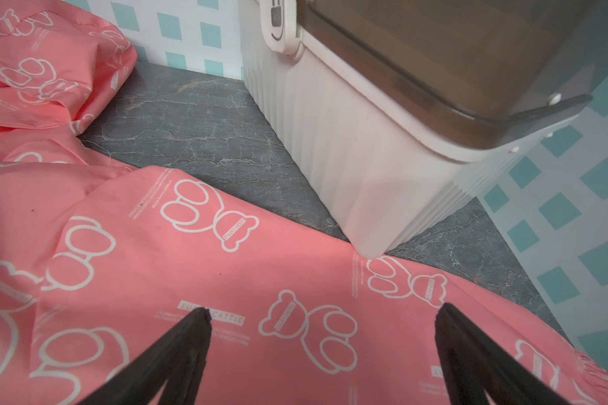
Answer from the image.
| the storage box located at column 368, row 139 horizontal side vs hand | right |
| lens-to-storage box located at column 368, row 139 distance | 154 mm |
